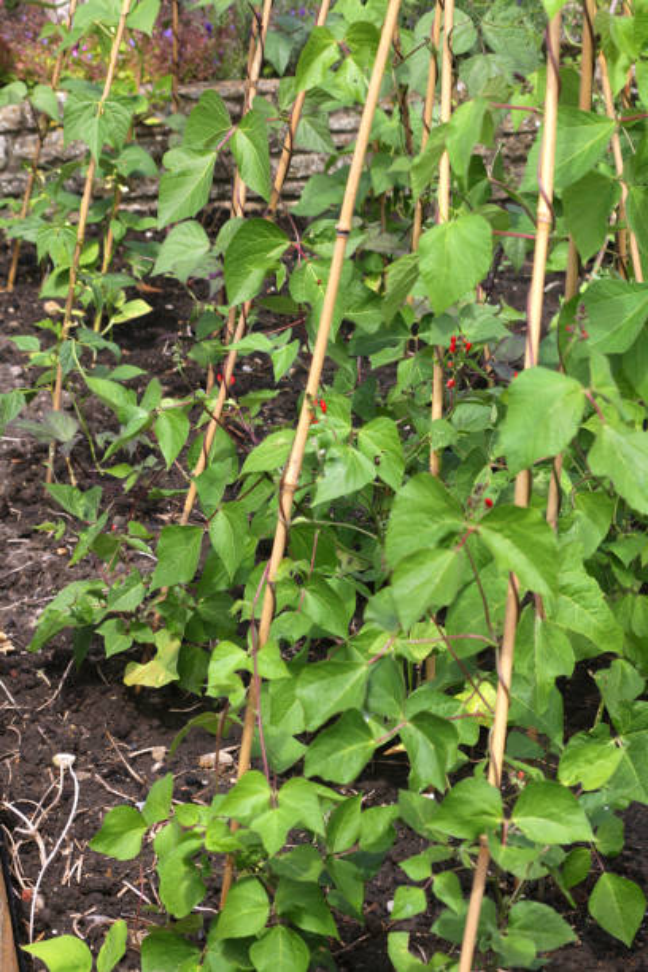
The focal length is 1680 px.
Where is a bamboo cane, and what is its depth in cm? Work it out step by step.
Position in the image: (618, 165)
Endpoints: (601, 51), (637, 281)
Span in pixels = sqrt((637 - 601)^2 + (281 - 51)^2) = 233 px
True span: about 36.6 cm
Depth = focal length * true span / span in pixels = 1680 * 36.6 / 233 = 263.9 cm
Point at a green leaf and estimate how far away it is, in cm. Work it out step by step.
Position in the image: (540, 416)
Endpoints: (512, 474), (561, 374)
Span in pixels = sqrt((561 - 512)^2 + (474 - 374)^2) = 111 px
True span: about 11.2 cm
Depth = focal length * true span / span in pixels = 1680 * 11.2 / 111 = 169.5 cm
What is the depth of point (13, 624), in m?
3.159
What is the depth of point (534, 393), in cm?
169.2
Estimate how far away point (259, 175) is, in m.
2.223
